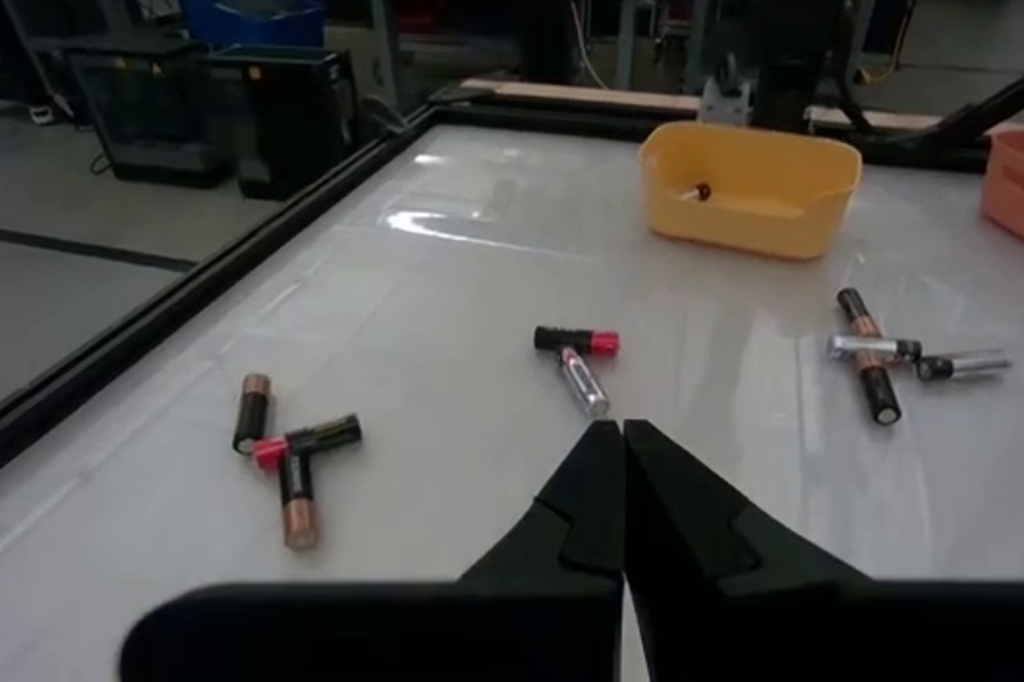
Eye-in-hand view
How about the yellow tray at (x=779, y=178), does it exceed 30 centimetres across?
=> No
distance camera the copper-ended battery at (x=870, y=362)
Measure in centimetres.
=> 34.6
